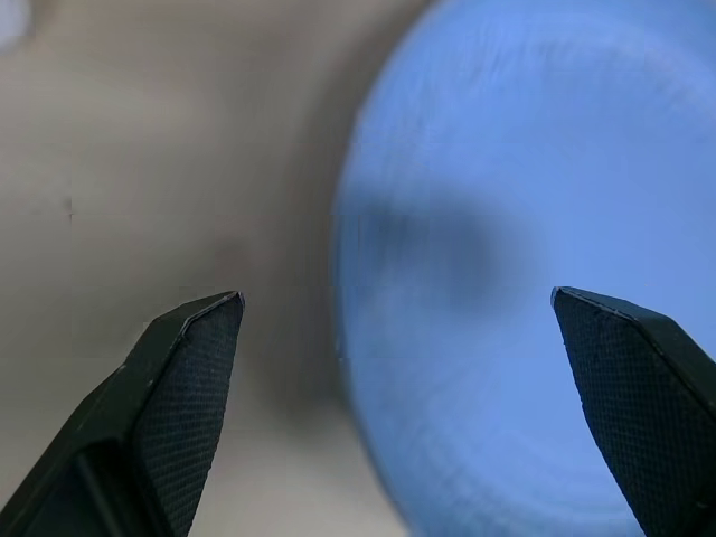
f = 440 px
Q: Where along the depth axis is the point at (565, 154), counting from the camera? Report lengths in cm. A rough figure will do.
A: ~15cm
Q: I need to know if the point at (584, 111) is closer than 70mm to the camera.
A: no
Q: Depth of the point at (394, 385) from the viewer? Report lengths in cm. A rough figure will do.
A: ~12cm
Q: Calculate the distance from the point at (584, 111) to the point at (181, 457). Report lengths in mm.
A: ~161mm
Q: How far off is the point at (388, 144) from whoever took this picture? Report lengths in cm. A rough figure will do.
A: ~13cm
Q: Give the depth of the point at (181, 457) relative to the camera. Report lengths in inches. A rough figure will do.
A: ~3in
